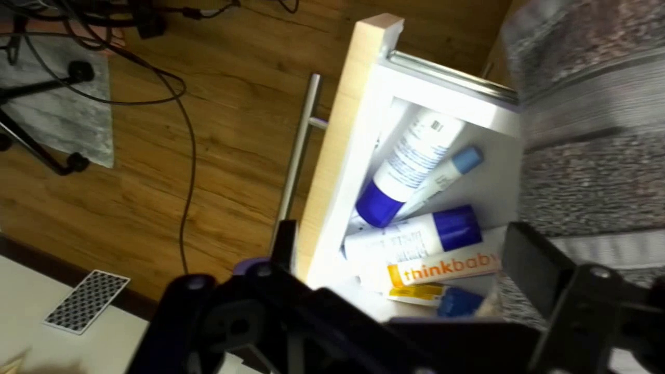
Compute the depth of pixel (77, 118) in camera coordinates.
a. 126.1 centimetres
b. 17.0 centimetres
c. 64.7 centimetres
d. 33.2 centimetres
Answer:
a
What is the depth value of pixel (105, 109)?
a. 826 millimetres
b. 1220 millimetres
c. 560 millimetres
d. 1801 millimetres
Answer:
b
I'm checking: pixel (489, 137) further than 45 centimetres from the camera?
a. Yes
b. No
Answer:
b
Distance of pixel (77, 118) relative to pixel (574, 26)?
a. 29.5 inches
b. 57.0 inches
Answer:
b
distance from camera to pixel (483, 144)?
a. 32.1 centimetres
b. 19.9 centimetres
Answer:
a
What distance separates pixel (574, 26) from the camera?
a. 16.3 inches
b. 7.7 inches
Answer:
b
